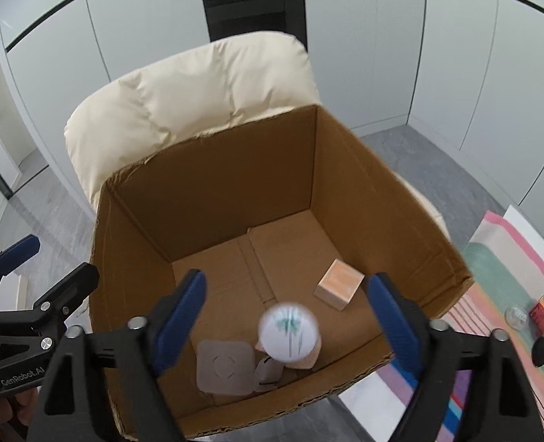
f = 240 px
Relative to the camera, the open cardboard box located at (383, 205) sits at a depth of 0.240m.
Between the small bottle located at (267, 372) and point (136, 309), the more distant from the lens is the small bottle located at (267, 372).
Straight-line distance, the small tan carton located at (339, 284) to the cream armchair located at (190, 90): 0.417m.
In camera coordinates, point (258, 189) has a depth of 0.366m.
